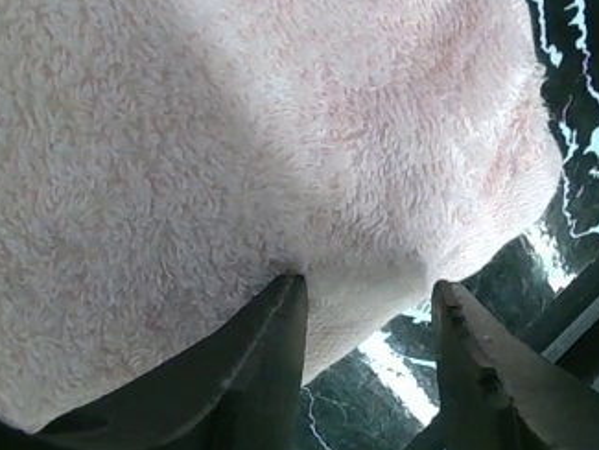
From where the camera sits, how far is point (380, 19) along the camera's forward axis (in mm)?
137

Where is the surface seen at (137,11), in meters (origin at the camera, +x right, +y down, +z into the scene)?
(-0.026, -0.035, 0.119)

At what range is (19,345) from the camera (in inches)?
5.30

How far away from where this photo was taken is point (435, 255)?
0.520 feet

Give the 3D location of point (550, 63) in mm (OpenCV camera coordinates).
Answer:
(59, -38, 164)

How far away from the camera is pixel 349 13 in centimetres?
13.5

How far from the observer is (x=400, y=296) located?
16.0cm

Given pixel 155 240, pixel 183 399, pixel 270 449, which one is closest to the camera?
pixel 183 399

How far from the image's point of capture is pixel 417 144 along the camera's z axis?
0.15 metres

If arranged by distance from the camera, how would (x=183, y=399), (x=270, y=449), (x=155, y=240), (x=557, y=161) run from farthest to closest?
(x=557, y=161), (x=155, y=240), (x=270, y=449), (x=183, y=399)

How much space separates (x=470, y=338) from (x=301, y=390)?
71 mm

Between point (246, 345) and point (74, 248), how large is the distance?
0.145ft

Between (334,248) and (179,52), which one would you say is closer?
(179,52)

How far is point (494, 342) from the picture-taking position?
10.5 centimetres

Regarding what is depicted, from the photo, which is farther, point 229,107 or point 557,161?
point 557,161

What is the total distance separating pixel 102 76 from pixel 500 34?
7.8 centimetres

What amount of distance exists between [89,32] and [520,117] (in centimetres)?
8.9

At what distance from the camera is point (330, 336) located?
0.16 m

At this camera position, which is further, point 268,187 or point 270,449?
point 268,187

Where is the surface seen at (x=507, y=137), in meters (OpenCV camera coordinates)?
(0.046, -0.019, 0.153)

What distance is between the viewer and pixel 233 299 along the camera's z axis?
0.487 feet

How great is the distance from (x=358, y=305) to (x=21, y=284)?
67 millimetres
